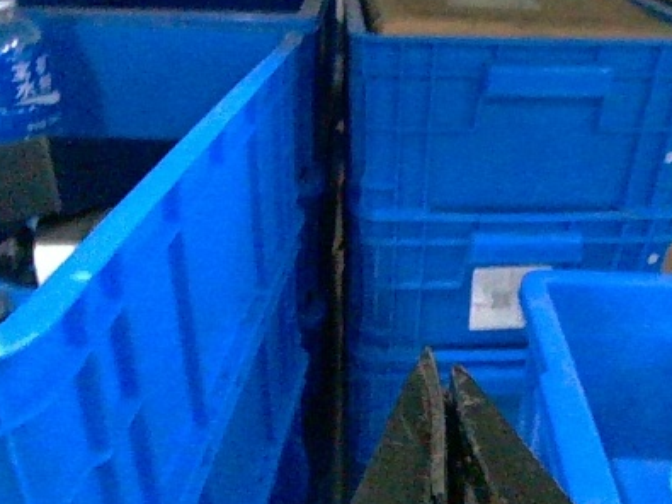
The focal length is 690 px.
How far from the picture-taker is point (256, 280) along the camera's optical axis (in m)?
0.49

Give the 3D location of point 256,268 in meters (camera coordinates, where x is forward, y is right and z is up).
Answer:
(0.485, -0.055, -0.011)

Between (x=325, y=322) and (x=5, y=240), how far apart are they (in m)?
0.34

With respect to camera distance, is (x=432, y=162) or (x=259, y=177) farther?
(x=432, y=162)

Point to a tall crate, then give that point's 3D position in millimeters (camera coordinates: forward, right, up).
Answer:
(72,378), at (237, -89, -43)

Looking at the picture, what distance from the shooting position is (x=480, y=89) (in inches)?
22.08

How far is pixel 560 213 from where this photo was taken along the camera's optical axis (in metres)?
0.62

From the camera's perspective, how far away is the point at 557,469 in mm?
350

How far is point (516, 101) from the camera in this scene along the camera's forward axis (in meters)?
0.57

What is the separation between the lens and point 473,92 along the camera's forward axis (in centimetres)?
56.3

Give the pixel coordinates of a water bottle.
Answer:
[4,70]

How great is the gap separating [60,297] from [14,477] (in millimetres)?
58

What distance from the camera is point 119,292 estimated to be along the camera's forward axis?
26.4 centimetres

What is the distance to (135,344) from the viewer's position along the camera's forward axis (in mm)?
287

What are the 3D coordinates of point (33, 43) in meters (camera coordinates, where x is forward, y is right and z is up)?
(0.539, -0.233, 0.161)

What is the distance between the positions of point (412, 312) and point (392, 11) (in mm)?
283

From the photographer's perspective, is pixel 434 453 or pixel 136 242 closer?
pixel 434 453

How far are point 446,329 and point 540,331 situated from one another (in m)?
0.26

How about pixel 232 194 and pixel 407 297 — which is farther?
pixel 407 297
